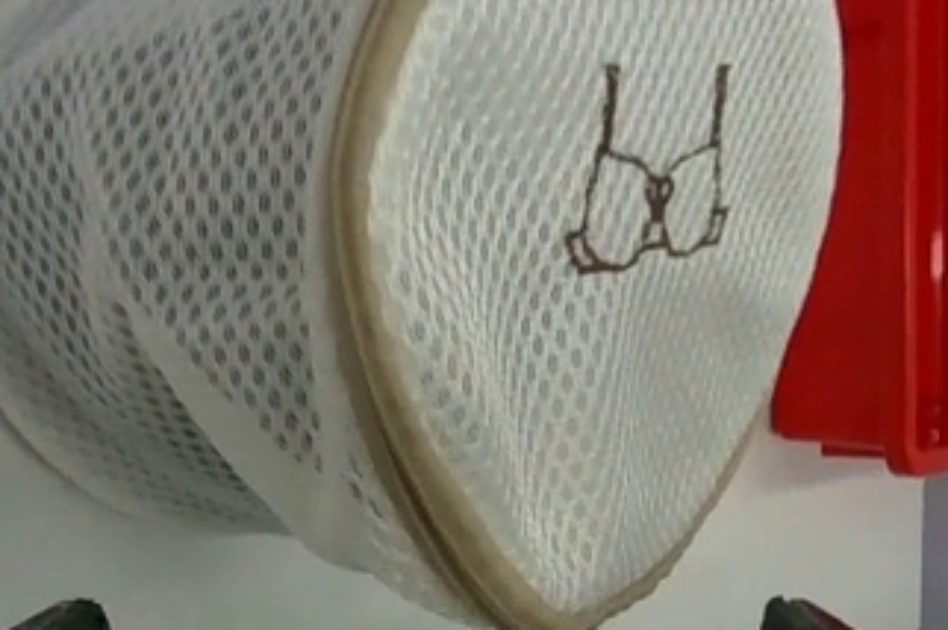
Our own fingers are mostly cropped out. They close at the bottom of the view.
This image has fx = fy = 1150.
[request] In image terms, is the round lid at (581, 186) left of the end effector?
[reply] Nope
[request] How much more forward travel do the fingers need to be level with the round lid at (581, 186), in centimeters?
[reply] About 8.3 centimeters
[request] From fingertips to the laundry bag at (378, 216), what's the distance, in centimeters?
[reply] About 6.1 centimeters
